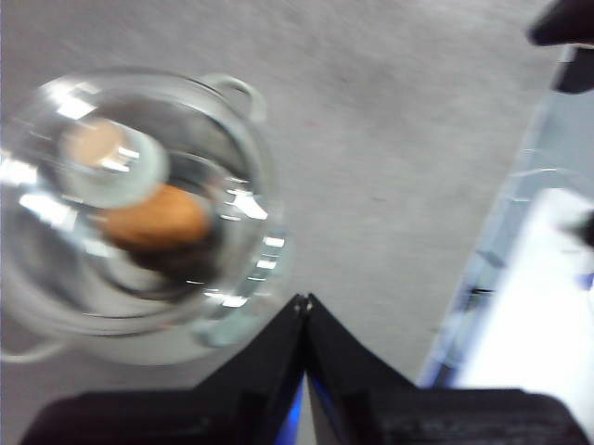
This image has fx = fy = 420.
[INFO] proximity winner pixel (410, 243) vs the lid at (140, 198): The lid at (140, 198)
[INFO] pixel (520, 69) depth from viewpoint: 615 millimetres
[INFO] range pixel (107, 44) to pixel (387, 147): 414 millimetres
